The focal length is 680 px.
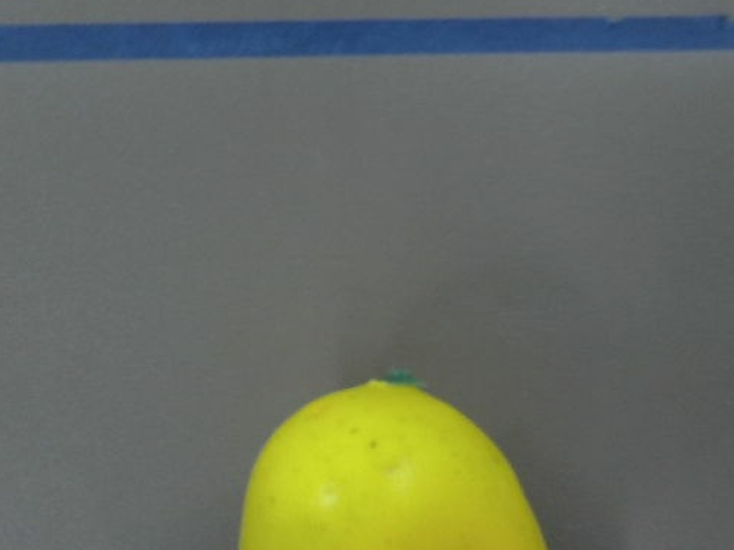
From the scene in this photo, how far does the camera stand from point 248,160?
18.2 centimetres

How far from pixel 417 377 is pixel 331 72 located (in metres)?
0.086

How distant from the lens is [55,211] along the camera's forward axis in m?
0.178

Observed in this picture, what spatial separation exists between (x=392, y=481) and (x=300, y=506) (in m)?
0.019

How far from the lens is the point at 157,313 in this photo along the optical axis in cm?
17.9

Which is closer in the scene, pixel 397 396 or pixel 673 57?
pixel 397 396

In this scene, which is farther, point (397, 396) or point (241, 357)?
point (241, 357)

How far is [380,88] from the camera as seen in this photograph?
0.185m

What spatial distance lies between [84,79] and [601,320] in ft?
0.504

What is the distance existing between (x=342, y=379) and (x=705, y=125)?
0.401ft

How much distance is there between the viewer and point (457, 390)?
0.184m

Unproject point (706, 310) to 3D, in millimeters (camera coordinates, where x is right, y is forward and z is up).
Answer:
(93, 189, -10)

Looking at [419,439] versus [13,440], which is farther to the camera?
[13,440]

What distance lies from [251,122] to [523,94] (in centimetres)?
7.5

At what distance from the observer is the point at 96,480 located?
17.7cm

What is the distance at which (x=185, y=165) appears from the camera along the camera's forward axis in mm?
181

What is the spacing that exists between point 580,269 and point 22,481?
15.8 cm

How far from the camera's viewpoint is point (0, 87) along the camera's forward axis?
178mm

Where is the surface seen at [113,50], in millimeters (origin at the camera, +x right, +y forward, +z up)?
(-68, 180, 60)

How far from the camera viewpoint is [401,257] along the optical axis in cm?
18.4

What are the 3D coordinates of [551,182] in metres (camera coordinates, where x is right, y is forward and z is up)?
(0.050, 0.187, 0.025)
